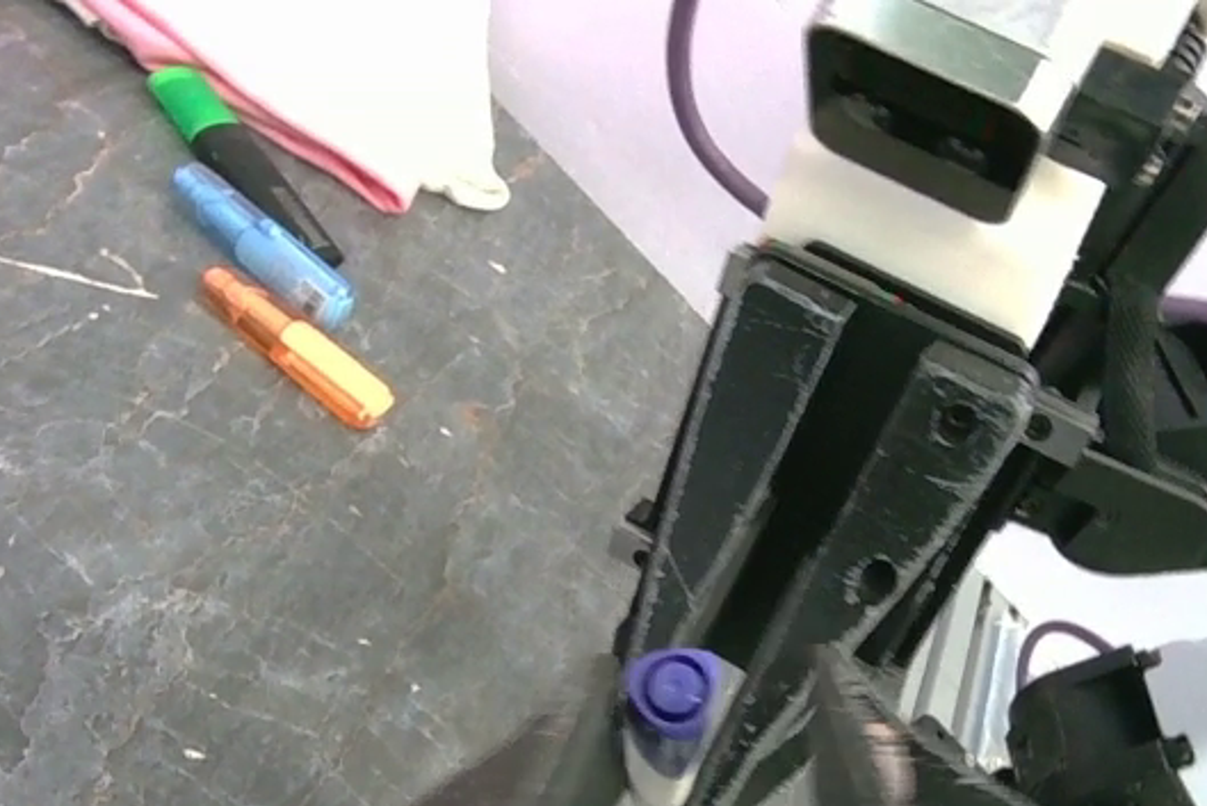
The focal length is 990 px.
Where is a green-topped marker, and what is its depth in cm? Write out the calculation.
Position in the image: (224, 147)
Opposite edges: (160, 71), (326, 262)
Apparent size = sqrt((326 - 160)^2 + (262 - 71)^2) = 253 px
Physical size: about 10.7 cm
Distance from the camera = focal length * physical size / apparent size = 990 * 10.7 / 253 = 41.9 cm
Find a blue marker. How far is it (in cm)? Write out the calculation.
Position in the image: (279, 261)
Opposite edges: (174, 176), (345, 316)
Apparent size = sqrt((345 - 174)^2 + (316 - 176)^2) = 221 px
Physical size: about 8.6 cm
Distance from the camera = focal length * physical size / apparent size = 990 * 8.6 / 221 = 38.5 cm
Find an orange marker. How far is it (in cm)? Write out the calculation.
Position in the image: (279, 332)
Opposite edges: (207, 272), (380, 417)
Apparent size = sqrt((380 - 207)^2 + (417 - 272)^2) = 226 px
Physical size: about 8.5 cm
Distance from the camera = focal length * physical size / apparent size = 990 * 8.5 / 226 = 37.2 cm
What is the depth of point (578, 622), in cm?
42.8
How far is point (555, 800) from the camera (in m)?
0.093
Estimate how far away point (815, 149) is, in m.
0.190
